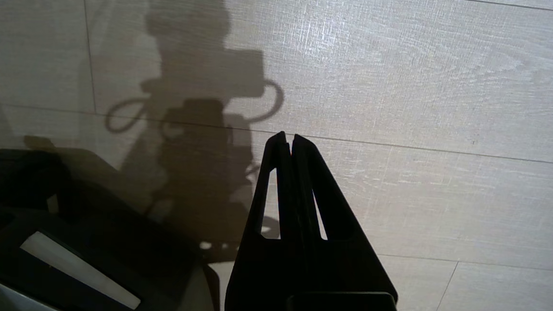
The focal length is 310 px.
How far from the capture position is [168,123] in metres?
0.440

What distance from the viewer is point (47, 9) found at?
376 millimetres

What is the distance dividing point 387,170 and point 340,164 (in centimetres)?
7.5

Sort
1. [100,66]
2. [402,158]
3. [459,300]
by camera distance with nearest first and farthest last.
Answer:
[100,66], [402,158], [459,300]

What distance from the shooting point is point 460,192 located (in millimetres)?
500

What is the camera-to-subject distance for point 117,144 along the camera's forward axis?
0.450m

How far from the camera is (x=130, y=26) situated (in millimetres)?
388

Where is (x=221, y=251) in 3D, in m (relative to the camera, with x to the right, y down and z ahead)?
(-0.094, 0.166, 0.533)

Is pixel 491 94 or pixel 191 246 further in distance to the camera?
pixel 191 246

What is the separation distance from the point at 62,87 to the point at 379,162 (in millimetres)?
466

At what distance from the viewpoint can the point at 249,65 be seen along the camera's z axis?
411mm

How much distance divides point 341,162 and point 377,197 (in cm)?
9.0

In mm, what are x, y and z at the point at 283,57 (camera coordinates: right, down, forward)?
(10, -130, 409)

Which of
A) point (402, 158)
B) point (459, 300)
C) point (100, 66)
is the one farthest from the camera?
point (459, 300)

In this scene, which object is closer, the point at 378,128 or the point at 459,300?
the point at 378,128

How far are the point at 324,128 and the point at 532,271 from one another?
1.579ft

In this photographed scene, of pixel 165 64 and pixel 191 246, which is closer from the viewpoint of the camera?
pixel 165 64

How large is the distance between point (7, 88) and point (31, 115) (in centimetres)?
4.4

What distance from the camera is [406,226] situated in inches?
20.57

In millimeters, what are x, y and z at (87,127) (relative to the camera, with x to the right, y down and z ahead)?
(-274, -41, 438)

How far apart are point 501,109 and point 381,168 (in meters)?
0.184

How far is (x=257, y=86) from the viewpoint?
16.65 inches

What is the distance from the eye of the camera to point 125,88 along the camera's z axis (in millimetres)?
418
